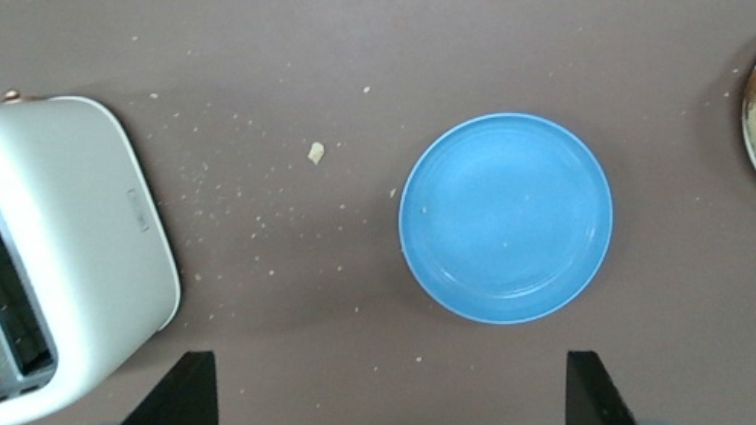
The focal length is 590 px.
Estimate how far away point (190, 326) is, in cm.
56.7
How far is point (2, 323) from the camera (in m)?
0.406
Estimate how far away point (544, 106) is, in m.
0.560
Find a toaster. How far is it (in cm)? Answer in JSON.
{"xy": [51, 233], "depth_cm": 39.9}
